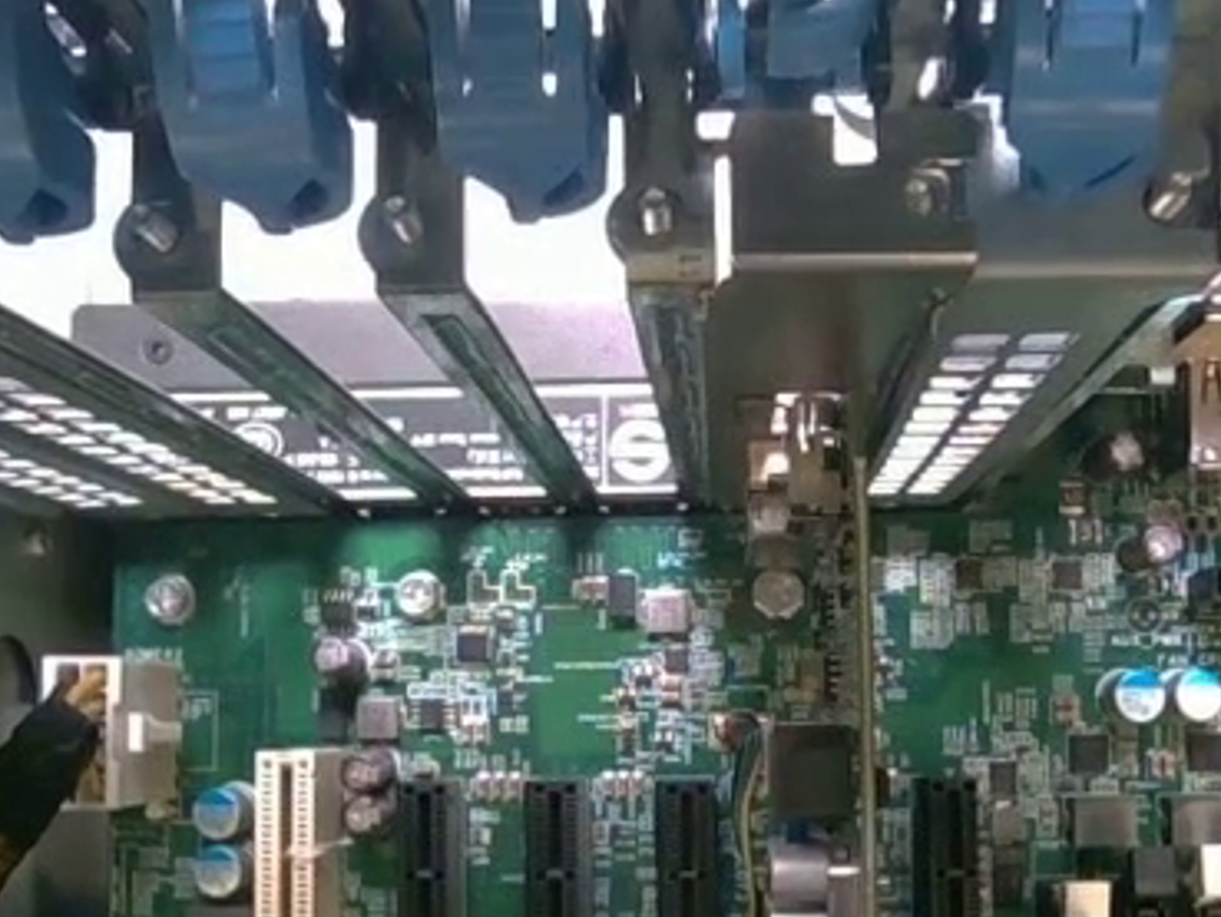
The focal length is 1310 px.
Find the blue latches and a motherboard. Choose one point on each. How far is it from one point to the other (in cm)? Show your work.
Blue latches: pixel (263, 87), depth ≈ 9.1 cm
Motherboard: pixel (593, 650), depth ≈ 21.3 cm
Gap in the image plane ≈ 4.3 cm
Depth gap = 21.3 − 9.1 = 12.2 cm
Total distance = √(gap in the image plane² + depth gap²) = √(4.3² + 12.2²) = 12.9 cm
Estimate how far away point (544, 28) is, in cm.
9.0
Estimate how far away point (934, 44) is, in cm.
10.2
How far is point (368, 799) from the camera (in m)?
0.206
